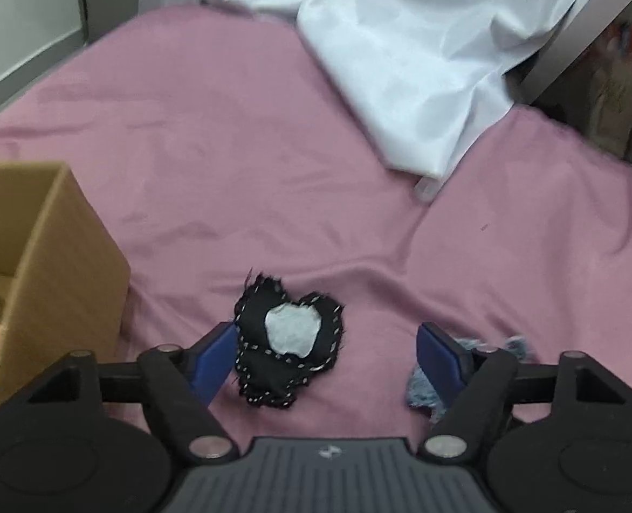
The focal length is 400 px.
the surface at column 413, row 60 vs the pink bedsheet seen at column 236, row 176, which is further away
surface at column 413, row 60
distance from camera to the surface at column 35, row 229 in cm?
11.1
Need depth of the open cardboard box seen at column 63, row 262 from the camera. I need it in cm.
12.6
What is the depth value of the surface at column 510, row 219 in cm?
26.3
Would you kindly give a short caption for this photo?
Gripper above a black-and-white item on pink fabric
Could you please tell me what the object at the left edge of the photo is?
It is an open brown cardboard box.
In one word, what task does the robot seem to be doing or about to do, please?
Grasping
